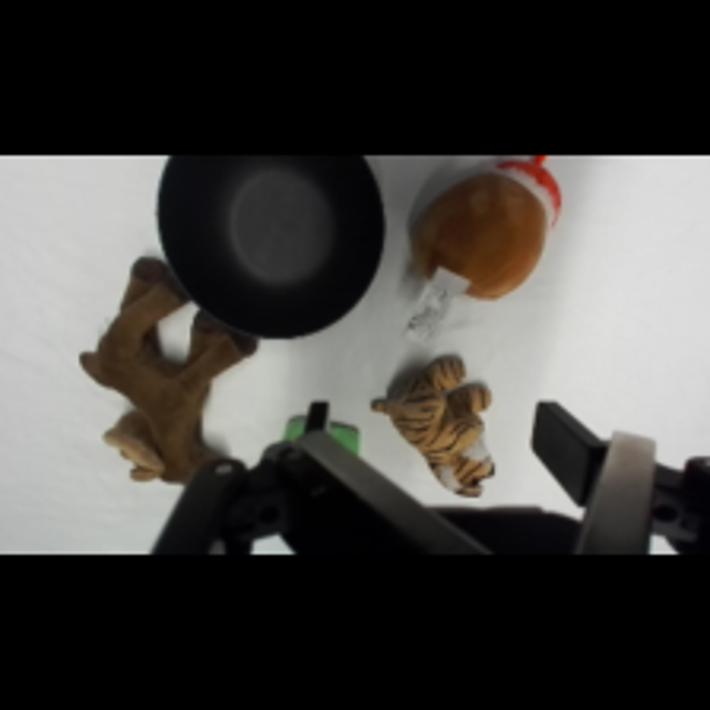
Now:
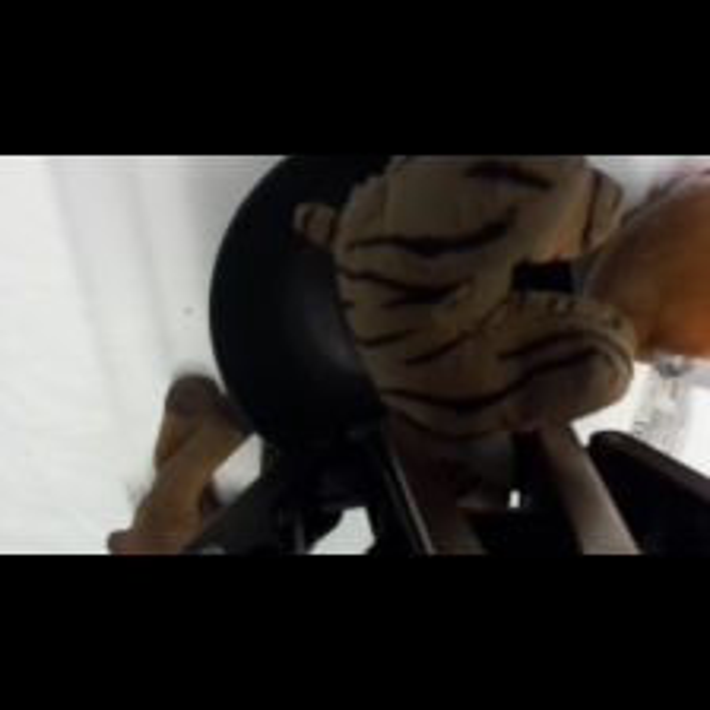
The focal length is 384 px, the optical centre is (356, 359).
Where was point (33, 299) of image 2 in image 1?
[56, 188]
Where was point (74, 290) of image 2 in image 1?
[83, 186]
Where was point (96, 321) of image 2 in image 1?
[95, 210]
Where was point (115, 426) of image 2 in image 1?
[98, 286]
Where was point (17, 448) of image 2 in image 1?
[30, 291]
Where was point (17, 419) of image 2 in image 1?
[33, 271]
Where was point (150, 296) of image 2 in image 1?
[132, 198]
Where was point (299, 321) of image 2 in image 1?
[226, 228]
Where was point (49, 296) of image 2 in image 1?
[66, 188]
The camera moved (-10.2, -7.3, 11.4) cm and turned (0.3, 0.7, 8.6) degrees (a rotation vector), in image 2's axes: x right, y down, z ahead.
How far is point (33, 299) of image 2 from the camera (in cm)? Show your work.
Same point in image 1: (56, 188)
Lens distortion: small
Corrected for the turn = (56, 188) rotated by (-0.3, -0.7, -8.6) degrees = (27, 236)
Shift in y = 236 − 299 = -63 px
Pixels from centre = 236 − 359 = -123 px
Depth = (focal length × move down − pixels from centre × move ahead) / shift = (384 × (-7.3) − (-123) × 11.4) / (-63) = (-2803.2 − (-1402.2)) / (-63) = -1401 / (-63) = 22.2 cm
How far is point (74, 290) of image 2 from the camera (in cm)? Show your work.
Same point in image 1: (83, 186)
Lens distortion: small
Corrected for the turn = (83, 186) rotated by (-0.3, -0.7, -8.6) degrees = (54, 230)
Shift in y = 230 − 290 = -60 px
Pixels from centre = 230 − 359 = -129 px
Depth = (focal length × move down − pixels from centre × move ahead) / shift = (384 × (-7.3) − (-129) × 11.4) / (-60) = (-2803.2 − (-1470.6)) / (-60) = -1332.6 / (-60) = 22.2 cm
